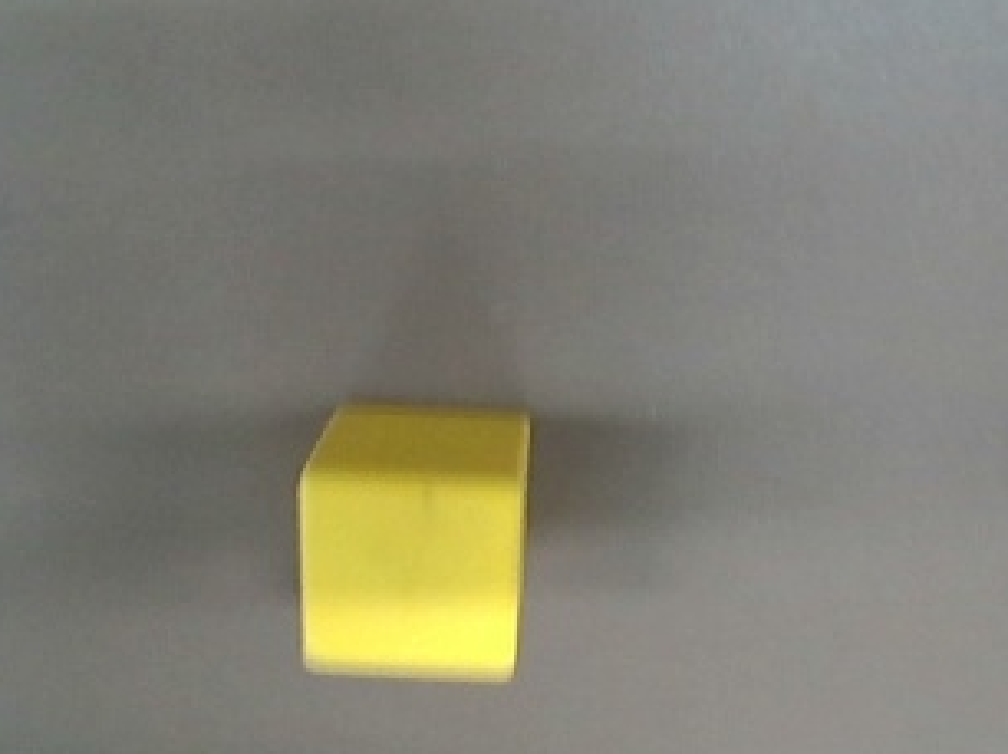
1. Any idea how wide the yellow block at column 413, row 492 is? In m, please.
0.048 m
